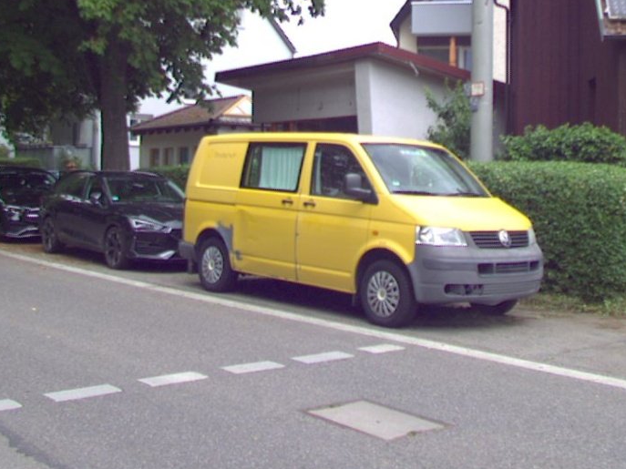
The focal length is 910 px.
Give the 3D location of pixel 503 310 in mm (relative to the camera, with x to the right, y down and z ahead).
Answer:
(2055, 781, 9857)

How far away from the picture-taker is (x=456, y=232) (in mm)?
8937

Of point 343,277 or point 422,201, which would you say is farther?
point 343,277

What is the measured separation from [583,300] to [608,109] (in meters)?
7.09

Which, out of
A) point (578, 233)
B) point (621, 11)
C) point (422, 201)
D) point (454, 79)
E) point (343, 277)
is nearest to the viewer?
point (422, 201)

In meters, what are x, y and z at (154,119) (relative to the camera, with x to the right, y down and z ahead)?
(-6.36, -4.49, 36.22)

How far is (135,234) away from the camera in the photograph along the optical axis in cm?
1310

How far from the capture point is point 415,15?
33483 millimetres

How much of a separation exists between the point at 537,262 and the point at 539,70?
36.6ft

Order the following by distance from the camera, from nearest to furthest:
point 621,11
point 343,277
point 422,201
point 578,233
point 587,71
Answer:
point 422,201 → point 343,277 → point 578,233 → point 621,11 → point 587,71

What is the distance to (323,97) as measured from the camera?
74.5 feet

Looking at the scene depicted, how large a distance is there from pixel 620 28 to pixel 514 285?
799cm

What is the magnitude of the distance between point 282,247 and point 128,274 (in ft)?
11.5

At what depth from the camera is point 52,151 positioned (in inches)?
1533

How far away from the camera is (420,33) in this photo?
33.5 meters

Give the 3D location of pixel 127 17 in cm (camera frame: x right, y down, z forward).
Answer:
(-340, -387, 1646)

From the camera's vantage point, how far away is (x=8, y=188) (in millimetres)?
20150

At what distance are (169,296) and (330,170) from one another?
2.35 m

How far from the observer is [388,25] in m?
34.3

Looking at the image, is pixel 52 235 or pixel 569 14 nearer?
pixel 52 235

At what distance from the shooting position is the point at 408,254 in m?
8.72

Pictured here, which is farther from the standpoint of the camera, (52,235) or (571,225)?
(52,235)

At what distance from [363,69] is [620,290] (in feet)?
36.9
